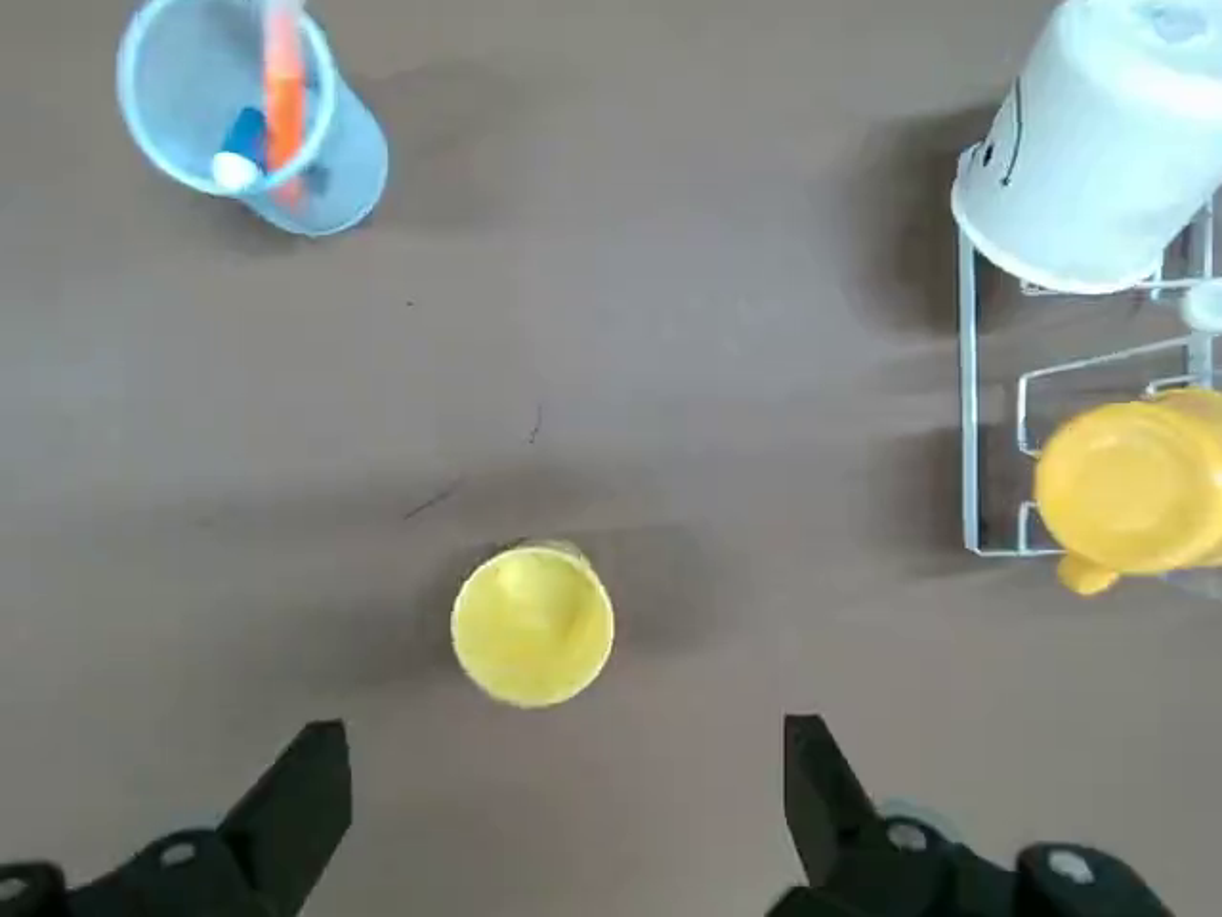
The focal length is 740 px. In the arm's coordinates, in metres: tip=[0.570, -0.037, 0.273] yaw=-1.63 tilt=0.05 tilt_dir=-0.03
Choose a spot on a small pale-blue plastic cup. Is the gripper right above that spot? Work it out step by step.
Small pale-blue plastic cup: at (188, 52)
Where the gripper would land: (601, 524)
Gap right in the image ≈ -0.182 m
Gap up in the image ≈ 0.227 m
Image right, in the arm's axes = (cos(yaw), sin(yaw)) = (cos(-1.63), sin(-1.63)) = (-0.059, -0.998)
Image up, in the arm's axes = (-sin(yaw), cos(yaw)) = (0.998, -0.059)
Move = gap right × image right + gap up × image up = -0.182 × (-0.059, -0.998) + 0.227 × (0.998, -0.059) = (0.237, 0.168) m
Target = tip + move = (0.570, -0.037) + (0.237, 0.168) = (0.807, 0.131) m
Length of the move = √(0.237² + 0.168²) = 0.291 m
Lined up (within 0.02 m)? 0.291 ≥ 0.02, so no
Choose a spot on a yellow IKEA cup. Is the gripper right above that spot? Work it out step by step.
Yellow IKEA cup: at (1131, 472)
Where the gripper would land: (601, 524)
Gap right in the image ≈ 0.201 m
Gap up in the image ≈ 0.041 m
Image right, in the arm's axes = (cos(yaw), sin(yaw)) = (cos(-1.63), sin(-1.63)) = (-0.059, -0.998)
Image up, in the arm's axes = (-sin(yaw), cos(yaw)) = (0.998, -0.059)
Move = gap right × image right + gap up × image up = 0.201 × (-0.059, -0.998) + 0.041 × (0.998, -0.059) = (0.029, -0.203) m
Target = tip + move = (0.570, -0.037) + (0.029, -0.203) = (0.599, -0.240) m
Length of the move = √(0.029² + (-0.203)²) = 0.205 m
Lined up (within 0.02 m)? 0.205 ≥ 0.02, so no
